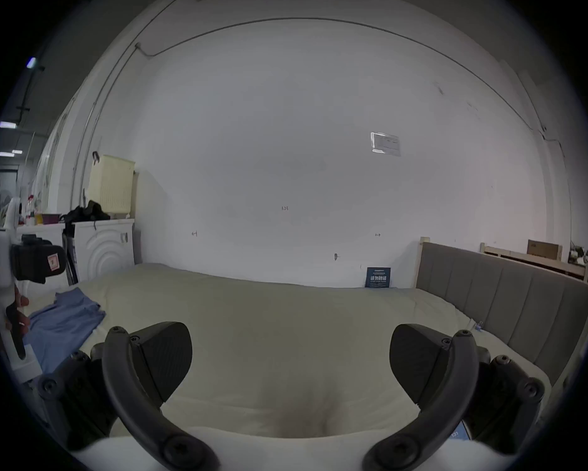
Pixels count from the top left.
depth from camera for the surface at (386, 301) The surface at (386, 301) sits about 83.3 cm away.
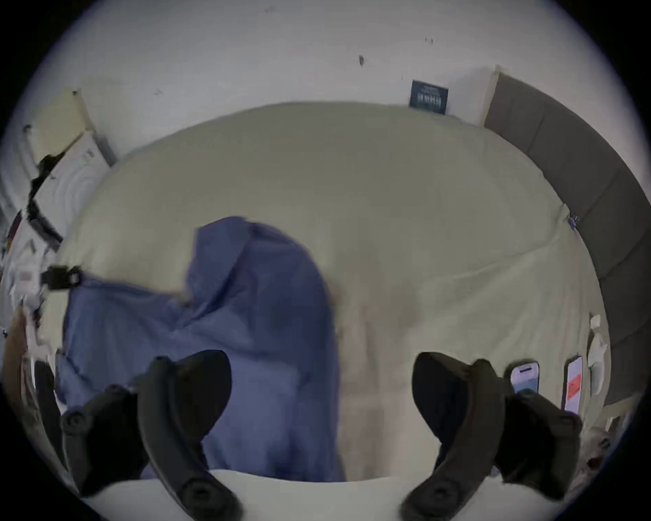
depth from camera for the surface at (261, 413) The surface at (261, 413) sits about 13.3 cm away.
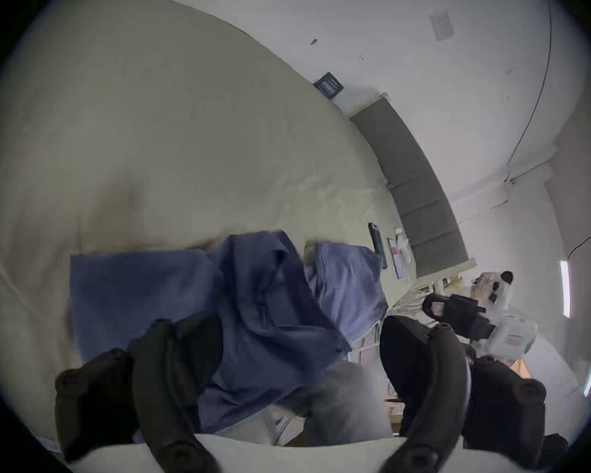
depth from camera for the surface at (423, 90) The surface at (423, 90) sits about 97.8 cm away.
